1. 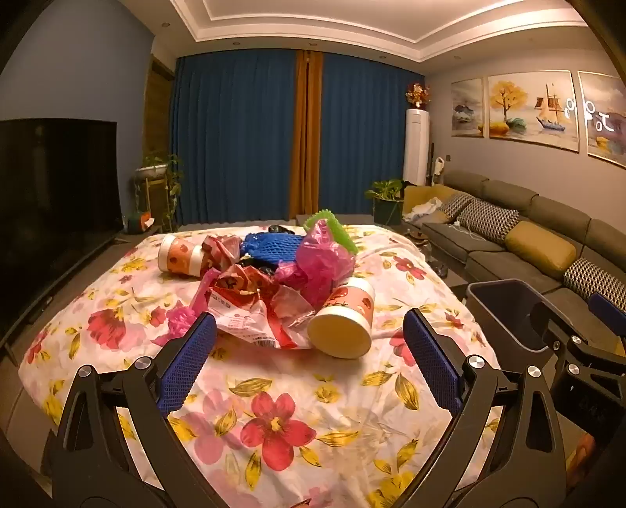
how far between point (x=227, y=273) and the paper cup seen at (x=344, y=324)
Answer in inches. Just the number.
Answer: 6.4
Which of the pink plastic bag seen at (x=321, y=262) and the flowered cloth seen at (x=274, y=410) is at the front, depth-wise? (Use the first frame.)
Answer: flowered cloth
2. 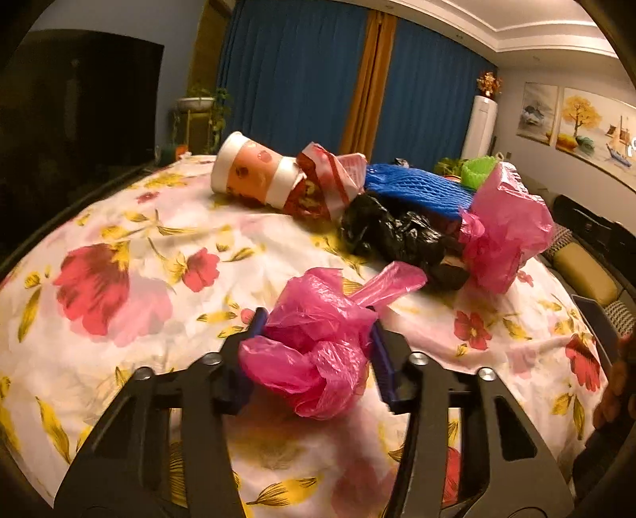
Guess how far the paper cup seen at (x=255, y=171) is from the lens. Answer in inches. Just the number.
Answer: 9.2
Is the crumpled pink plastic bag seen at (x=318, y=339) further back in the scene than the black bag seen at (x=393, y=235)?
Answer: No
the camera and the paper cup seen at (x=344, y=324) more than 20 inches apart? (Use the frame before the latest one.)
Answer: No
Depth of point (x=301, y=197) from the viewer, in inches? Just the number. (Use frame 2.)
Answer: 9.7
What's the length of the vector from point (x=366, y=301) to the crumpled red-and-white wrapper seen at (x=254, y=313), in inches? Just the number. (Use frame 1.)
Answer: 5.3
